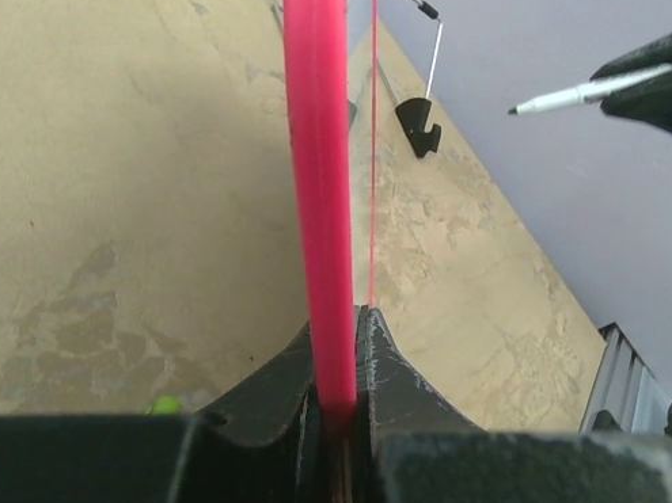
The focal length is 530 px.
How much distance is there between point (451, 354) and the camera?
447 mm

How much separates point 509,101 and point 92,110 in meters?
0.538

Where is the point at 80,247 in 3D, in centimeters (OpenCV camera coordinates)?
(-13.3, -0.2, 28.6)

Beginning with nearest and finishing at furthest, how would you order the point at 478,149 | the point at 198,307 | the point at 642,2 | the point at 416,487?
1. the point at 416,487
2. the point at 198,307
3. the point at 642,2
4. the point at 478,149

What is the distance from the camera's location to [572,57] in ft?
2.075

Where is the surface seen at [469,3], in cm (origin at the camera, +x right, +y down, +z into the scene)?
(17.8, -33.3, 68.3)

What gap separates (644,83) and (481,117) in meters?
0.509

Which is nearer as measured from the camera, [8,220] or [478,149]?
[8,220]

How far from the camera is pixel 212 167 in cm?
37.7

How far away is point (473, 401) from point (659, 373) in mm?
422

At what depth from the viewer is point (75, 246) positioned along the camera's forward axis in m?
0.285

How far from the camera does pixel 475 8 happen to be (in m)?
0.681

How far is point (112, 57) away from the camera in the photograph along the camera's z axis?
1.206 ft

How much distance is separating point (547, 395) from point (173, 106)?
43.1cm

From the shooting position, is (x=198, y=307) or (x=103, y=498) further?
(x=198, y=307)

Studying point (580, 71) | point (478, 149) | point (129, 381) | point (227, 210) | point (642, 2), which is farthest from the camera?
point (478, 149)

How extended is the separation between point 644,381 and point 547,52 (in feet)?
1.490

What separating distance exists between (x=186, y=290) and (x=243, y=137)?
151 mm

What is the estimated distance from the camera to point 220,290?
329 mm

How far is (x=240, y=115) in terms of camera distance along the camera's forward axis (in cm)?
42.5

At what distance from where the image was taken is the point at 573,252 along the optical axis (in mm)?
708

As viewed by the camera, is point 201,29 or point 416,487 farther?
point 201,29

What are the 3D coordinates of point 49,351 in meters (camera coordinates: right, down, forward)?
(-0.130, 0.046, 0.252)
